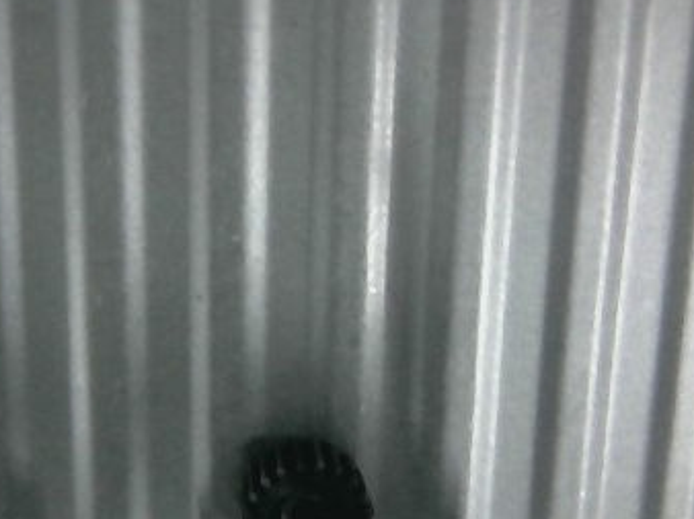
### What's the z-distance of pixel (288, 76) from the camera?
It's about 15.1 cm away.

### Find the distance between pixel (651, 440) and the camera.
The depth is 17.0 cm.

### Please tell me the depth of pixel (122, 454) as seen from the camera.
Roughly 16.0 cm from the viewpoint.

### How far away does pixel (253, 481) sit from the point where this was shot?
Maybe 16.0 cm.

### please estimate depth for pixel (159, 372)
15.8 cm from the camera.

